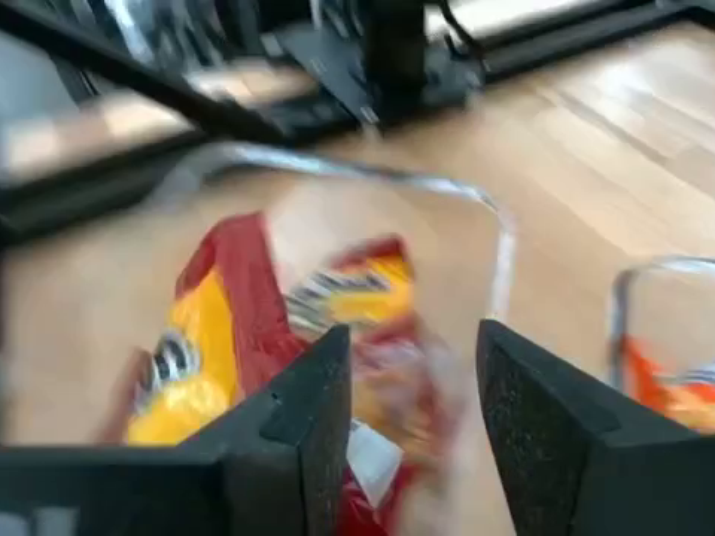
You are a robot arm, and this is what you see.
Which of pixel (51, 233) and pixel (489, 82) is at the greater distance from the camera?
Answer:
pixel (489, 82)
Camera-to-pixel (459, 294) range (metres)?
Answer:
roughly 0.296m
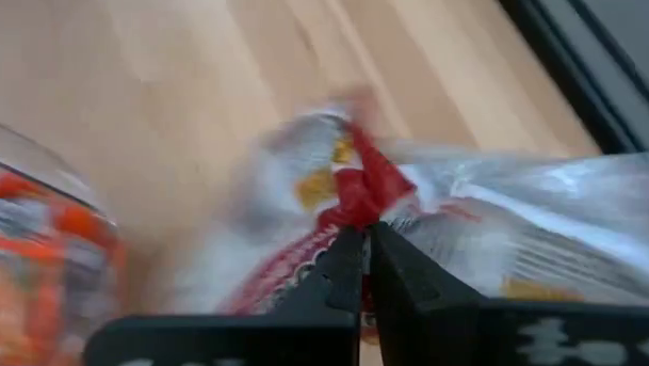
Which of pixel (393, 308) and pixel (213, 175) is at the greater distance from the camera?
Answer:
pixel (213, 175)
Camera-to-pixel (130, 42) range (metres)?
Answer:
roughly 0.281m
